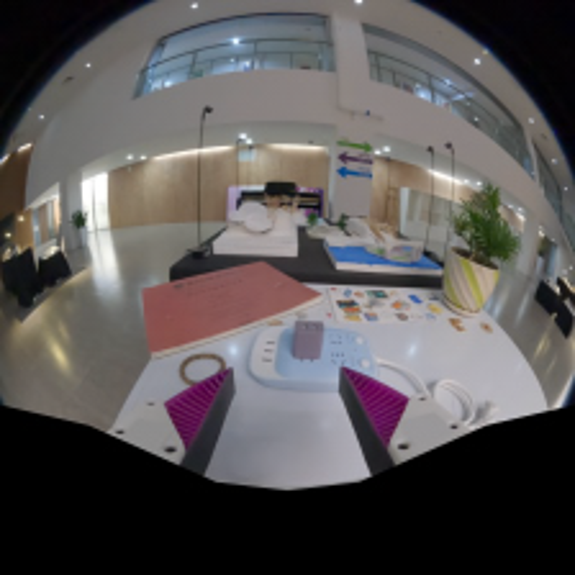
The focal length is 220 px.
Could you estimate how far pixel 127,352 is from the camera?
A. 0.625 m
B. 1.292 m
B
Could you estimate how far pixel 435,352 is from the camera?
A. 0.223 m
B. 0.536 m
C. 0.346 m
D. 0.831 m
C
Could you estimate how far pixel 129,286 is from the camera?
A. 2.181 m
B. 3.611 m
A
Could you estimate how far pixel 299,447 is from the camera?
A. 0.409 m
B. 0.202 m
B
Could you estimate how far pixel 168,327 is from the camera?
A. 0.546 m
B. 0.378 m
B
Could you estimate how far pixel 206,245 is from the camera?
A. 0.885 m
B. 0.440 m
A
